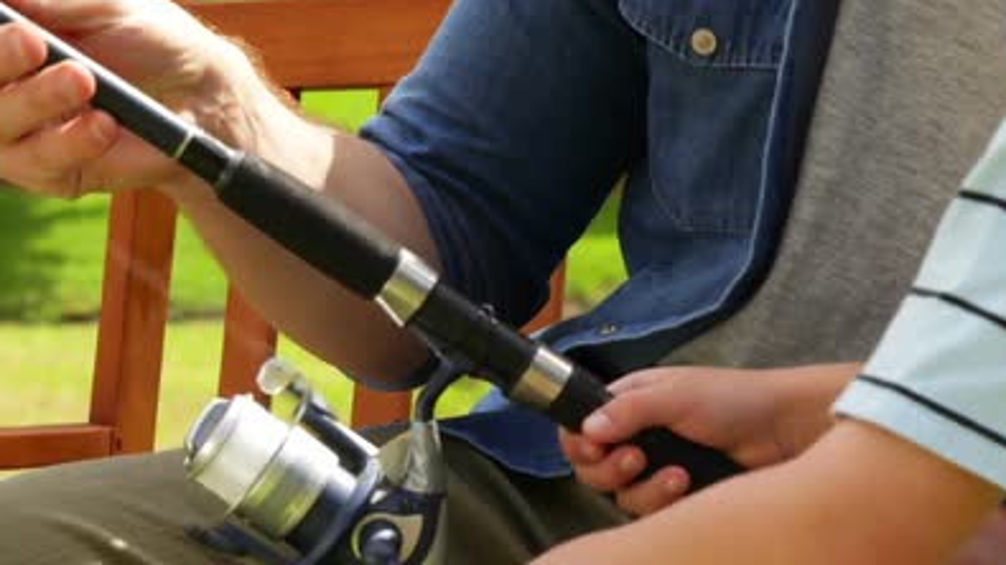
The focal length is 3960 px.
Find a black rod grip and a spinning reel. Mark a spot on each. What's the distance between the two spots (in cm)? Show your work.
Black rod grip: pixel (309, 225), depth ≈ 172.1 cm
Spinning reel: pixel (322, 487), depth ≈ 172.4 cm
Difference across the image ≈ 11.4 cm
Depth difference = 172.4 - 172.1 = 0.3 cm
Straight-line distance = √(difference across the image² + depth difference²) = √(11.4² + 0.3²) = 11.4 cm
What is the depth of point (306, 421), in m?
1.759
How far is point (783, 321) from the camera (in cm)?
180.9
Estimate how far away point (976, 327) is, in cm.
140.2
